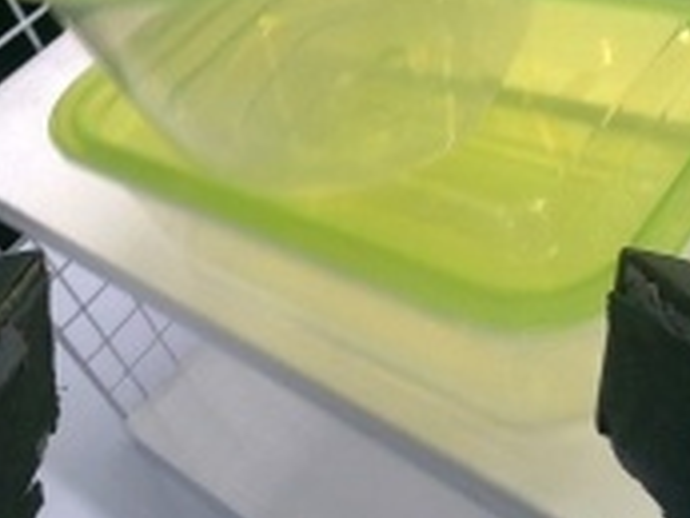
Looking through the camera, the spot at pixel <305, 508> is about 38.7 cm away.
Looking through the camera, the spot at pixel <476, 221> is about 15.7 cm away.
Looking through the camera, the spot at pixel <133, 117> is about 20.1 cm away.
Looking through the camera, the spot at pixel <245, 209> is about 16.6 cm away.
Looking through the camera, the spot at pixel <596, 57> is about 18.5 cm away.
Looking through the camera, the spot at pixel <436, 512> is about 37.0 cm away.
